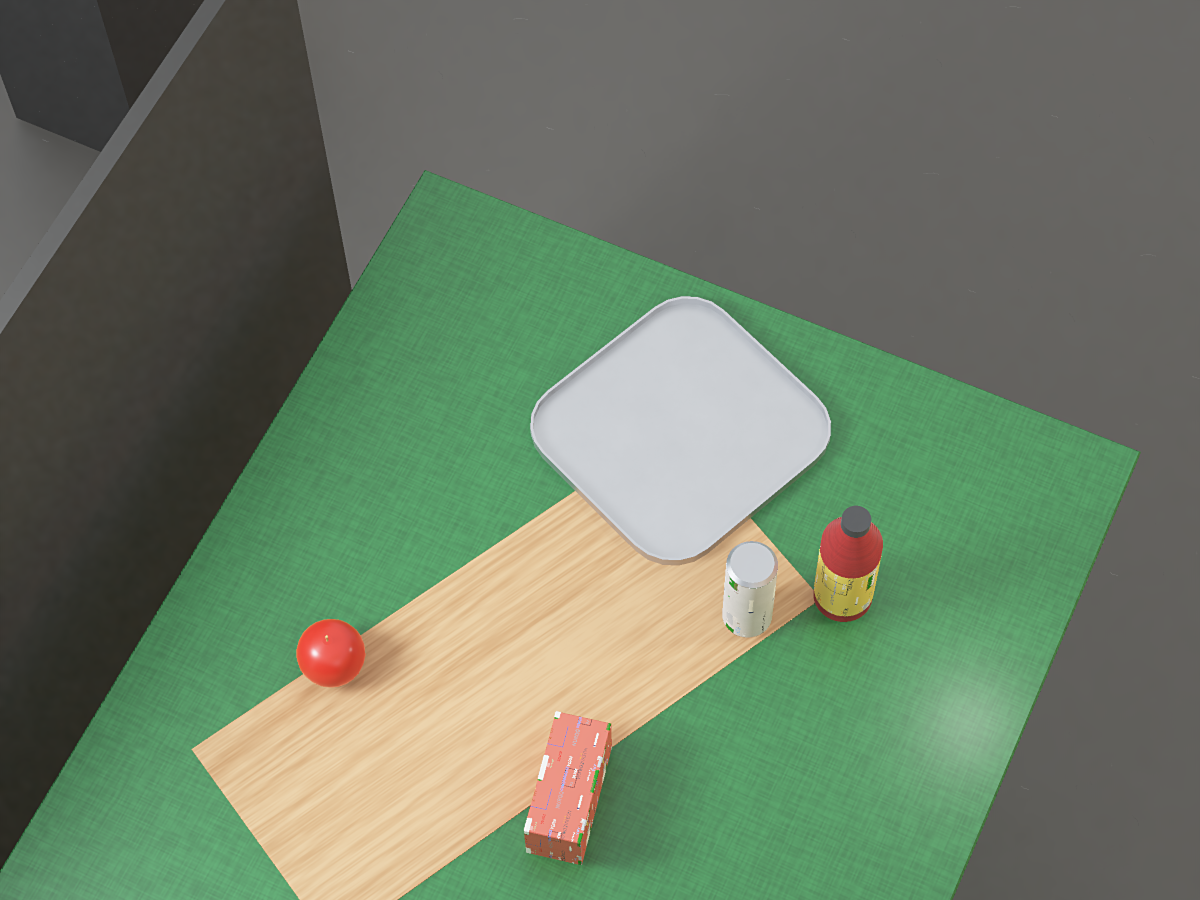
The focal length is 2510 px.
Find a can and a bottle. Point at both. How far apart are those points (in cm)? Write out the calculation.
Can: at (749, 589), depth ≈ 255.4 cm
Bottle: at (848, 565), depth ≈ 255.7 cm
Difference in the image plane ≈ 10.4 cm
Depth difference = 255.7 - 255.4 = 0.3 cm
Straight-line distance = √(difference in the image plane² + depth difference²) = √(10.4² + 0.3²) = 10.4 cm
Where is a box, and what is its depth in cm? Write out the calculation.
Position in the image: (568, 788)
Opposite edges: (550, 857), (586, 718)
Size in the image = √((586 - 550)² + (857 - 718)²) = 144 px
True size ≈ 14.5 cm
Distance = focal length · true size / size in the image = 2510 · 14.5 / 144 = 252.7 cm
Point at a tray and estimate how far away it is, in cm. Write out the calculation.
Position in the image: (680, 430)
Opposite edges: (589, 503), (770, 353)
Size in the image = √((770 - 589)² + (503 - 353)²) = 235 px
True size ≈ 27.5 cm
Distance = focal length · true size / size in the image = 2510 · 27.5 / 235 = 293.7 cm
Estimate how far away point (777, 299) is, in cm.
390.7
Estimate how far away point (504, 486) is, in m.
2.755
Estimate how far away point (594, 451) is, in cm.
276.9
